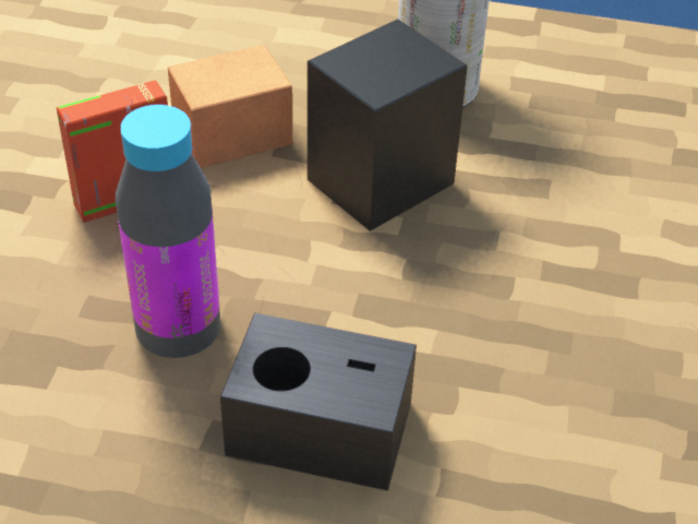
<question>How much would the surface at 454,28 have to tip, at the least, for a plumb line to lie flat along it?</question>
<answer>0°</answer>
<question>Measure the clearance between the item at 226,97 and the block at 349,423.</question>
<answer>15.8 cm</answer>
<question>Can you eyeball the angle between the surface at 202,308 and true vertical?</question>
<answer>0°</answer>
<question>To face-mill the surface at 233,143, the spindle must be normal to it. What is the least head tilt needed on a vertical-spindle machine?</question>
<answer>90°</answer>
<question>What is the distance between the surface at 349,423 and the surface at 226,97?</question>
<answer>23.7 cm</answer>
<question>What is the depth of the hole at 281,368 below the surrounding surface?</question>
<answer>2.7 cm</answer>
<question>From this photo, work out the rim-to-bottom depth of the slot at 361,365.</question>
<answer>0.4 cm</answer>
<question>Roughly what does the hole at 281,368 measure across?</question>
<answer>2.6 cm</answer>
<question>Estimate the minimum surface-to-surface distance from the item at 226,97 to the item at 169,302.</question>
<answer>10.0 cm</answer>
